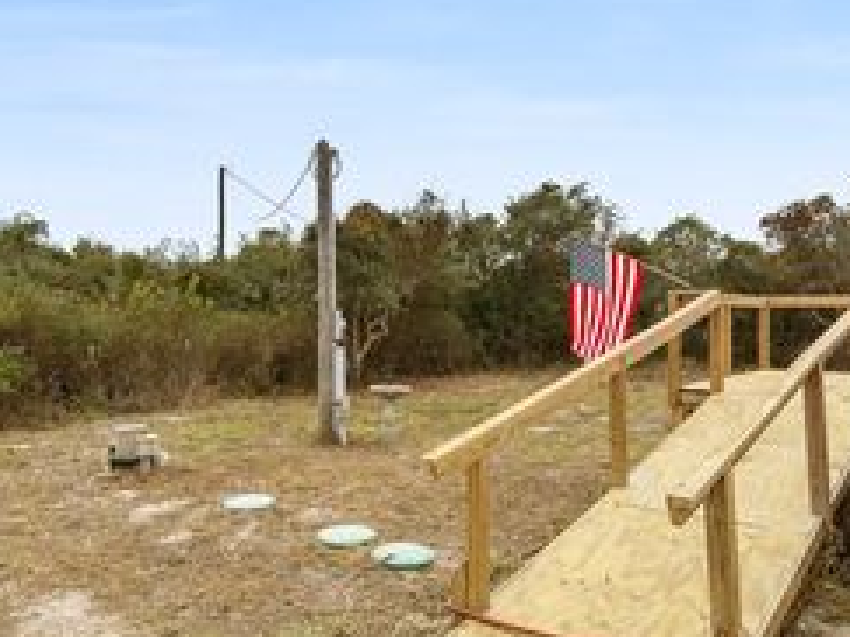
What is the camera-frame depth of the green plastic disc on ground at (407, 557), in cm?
430.5
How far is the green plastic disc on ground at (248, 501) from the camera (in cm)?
548.8
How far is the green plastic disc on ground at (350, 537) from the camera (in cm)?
466.8
